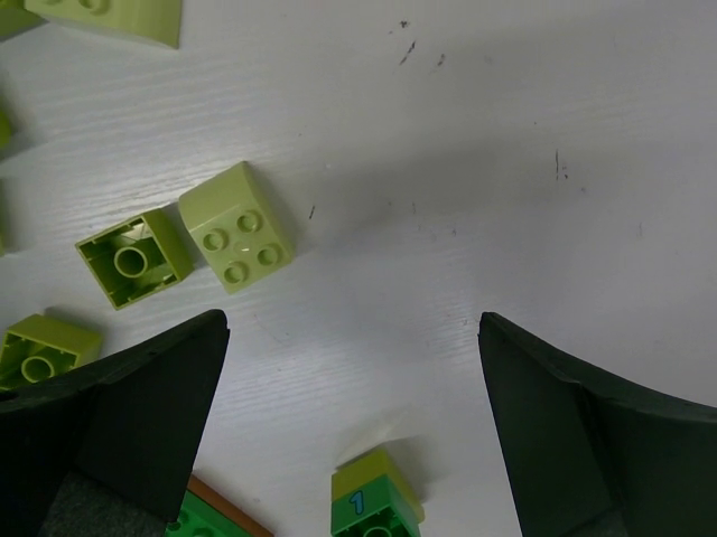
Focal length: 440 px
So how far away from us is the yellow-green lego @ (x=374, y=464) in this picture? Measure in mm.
224
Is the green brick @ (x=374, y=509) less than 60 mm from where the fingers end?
No
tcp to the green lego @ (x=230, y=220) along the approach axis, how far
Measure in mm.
48
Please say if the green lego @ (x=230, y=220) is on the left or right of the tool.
left
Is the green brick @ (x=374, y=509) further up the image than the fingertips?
No
